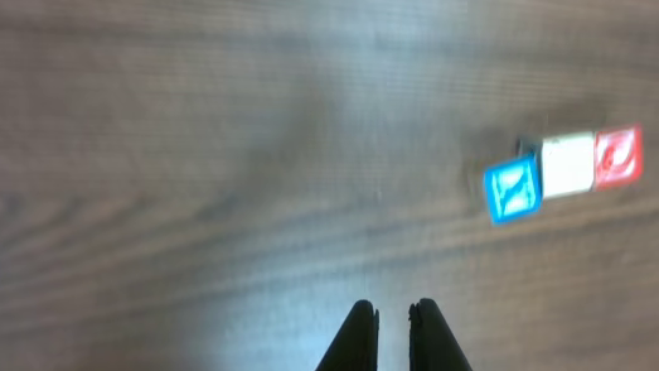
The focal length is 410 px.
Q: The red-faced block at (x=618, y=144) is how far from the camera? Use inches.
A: 9.2 inches
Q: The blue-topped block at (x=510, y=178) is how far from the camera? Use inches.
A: 9.0 inches
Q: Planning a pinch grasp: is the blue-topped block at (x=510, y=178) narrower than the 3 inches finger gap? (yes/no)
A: Yes
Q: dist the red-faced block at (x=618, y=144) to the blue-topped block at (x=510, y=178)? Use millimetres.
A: 67 millimetres
